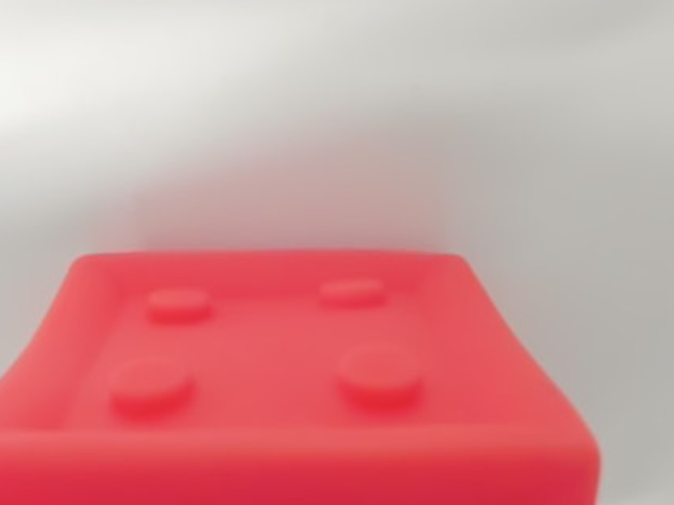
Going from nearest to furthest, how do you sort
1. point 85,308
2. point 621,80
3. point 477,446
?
point 477,446 < point 85,308 < point 621,80

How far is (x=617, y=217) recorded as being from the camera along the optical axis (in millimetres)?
119

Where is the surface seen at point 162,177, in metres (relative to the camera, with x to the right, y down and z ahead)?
(-0.025, -0.011, 0.115)

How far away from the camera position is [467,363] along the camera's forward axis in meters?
0.082

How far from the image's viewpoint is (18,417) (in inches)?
2.76

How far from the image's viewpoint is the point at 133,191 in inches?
4.53

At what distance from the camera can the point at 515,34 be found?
0.365 ft

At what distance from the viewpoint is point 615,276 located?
12.2 centimetres

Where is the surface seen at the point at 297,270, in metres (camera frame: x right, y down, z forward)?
(-0.005, 0.002, 0.103)

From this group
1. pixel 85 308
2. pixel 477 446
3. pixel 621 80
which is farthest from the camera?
pixel 621 80

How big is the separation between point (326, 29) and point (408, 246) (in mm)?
33

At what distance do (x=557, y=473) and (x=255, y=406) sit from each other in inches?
1.04

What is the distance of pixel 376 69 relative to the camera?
11.2cm

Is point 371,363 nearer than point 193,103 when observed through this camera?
Yes

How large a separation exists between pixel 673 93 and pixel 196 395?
0.259 feet

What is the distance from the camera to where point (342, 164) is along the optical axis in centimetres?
11.5

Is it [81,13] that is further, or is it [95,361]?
[81,13]

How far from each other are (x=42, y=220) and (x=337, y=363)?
0.057 metres

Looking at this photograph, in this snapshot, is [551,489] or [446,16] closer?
[551,489]

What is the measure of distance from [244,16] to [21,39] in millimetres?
30

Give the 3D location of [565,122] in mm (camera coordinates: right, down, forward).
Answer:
(32, -18, 115)

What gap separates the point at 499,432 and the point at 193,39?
0.068 m

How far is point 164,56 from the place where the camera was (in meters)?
0.110
